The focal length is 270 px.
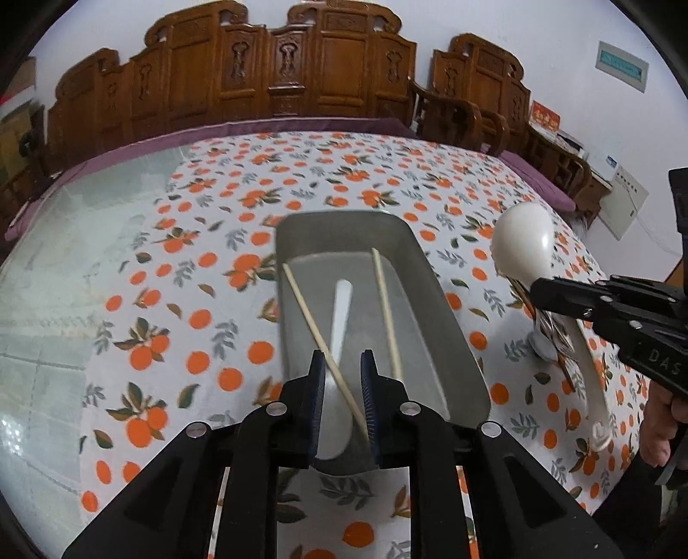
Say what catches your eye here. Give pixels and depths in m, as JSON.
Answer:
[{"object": "grey metal tray", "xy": [340, 219], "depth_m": 0.244}, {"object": "white spoon", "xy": [342, 301], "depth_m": 0.227}, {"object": "large white ladle", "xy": [523, 241], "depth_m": 0.131}]

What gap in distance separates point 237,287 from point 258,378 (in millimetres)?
94

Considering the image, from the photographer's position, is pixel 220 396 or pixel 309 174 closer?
pixel 220 396

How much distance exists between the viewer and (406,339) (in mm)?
220

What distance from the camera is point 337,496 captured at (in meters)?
0.138

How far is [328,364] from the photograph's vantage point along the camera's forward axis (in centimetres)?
19.1

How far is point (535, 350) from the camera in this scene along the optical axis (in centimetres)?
21.4

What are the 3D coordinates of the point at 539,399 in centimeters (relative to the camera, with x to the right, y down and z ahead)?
(19.3, 10.5, 19.1)

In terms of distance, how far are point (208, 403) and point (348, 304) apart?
140mm

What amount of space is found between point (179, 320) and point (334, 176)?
0.308m

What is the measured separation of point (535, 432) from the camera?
0.169 m

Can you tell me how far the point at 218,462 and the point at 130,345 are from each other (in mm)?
196

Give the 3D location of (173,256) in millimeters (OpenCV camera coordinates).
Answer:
(-190, -40, 251)

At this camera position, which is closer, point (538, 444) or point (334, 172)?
point (538, 444)

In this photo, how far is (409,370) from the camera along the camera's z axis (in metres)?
0.202

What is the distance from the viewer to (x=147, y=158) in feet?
1.408

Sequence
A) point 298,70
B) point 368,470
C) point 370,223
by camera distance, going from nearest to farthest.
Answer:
1. point 368,470
2. point 370,223
3. point 298,70

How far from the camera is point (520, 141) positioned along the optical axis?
1145 mm
